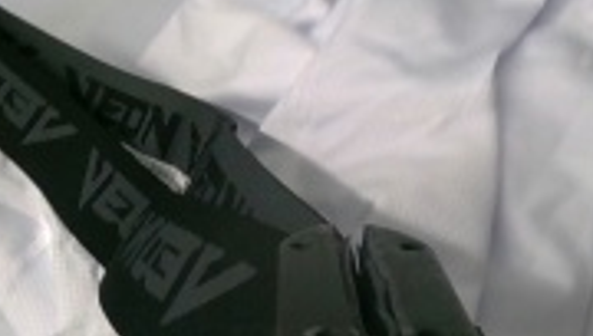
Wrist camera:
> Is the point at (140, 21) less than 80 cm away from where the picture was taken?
yes
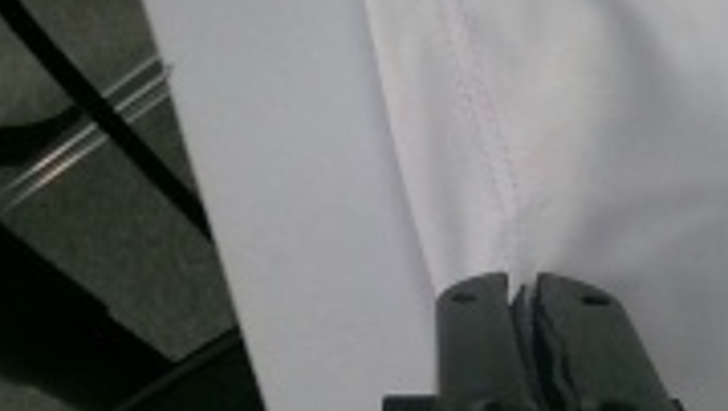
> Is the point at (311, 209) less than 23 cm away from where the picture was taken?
yes
